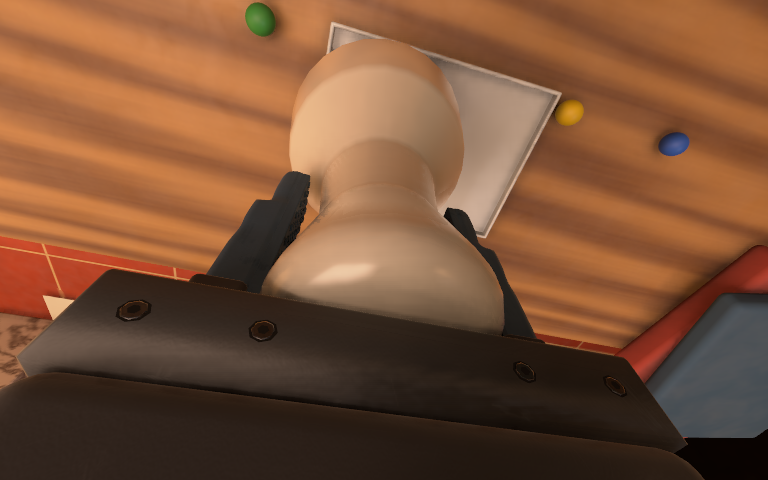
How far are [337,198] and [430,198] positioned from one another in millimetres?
34

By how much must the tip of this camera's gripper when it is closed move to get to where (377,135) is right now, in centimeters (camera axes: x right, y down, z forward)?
(0.1, -2.8, -1.9)

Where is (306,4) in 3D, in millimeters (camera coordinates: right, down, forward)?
(-54, -164, 230)

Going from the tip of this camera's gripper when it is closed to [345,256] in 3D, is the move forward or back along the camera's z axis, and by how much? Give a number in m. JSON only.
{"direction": "back", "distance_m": 0.087}

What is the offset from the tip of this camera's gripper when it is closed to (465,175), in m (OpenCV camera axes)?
(0.077, -0.044, 0.146)

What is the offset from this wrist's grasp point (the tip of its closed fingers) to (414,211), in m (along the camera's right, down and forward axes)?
(0.011, 0.007, -0.075)

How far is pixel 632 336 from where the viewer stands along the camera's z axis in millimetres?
433

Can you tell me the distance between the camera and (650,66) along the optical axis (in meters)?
0.254

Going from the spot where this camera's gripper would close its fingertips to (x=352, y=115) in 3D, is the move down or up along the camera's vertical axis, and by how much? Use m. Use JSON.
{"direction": "up", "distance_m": 0.039}

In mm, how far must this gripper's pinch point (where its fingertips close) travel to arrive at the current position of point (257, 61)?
180

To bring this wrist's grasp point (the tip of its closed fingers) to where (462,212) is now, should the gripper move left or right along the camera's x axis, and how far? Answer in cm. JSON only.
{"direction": "right", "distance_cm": 3.9}

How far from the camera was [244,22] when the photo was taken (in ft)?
0.772

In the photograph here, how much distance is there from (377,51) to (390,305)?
147mm

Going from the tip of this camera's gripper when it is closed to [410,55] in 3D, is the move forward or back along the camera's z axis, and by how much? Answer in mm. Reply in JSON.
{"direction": "forward", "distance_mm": 22}

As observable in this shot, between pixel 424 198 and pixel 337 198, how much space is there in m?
0.029

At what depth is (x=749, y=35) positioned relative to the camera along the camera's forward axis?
0.244 metres

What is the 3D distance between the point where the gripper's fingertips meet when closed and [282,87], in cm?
16.9

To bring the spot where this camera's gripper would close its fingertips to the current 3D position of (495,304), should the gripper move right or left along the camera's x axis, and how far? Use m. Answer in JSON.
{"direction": "right", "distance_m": 0.029}

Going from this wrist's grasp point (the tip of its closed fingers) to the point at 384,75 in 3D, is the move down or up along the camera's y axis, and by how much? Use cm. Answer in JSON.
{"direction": "up", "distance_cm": 6.0}

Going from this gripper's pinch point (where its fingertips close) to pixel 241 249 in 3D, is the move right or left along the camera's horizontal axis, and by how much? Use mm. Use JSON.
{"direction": "left", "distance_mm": 36}
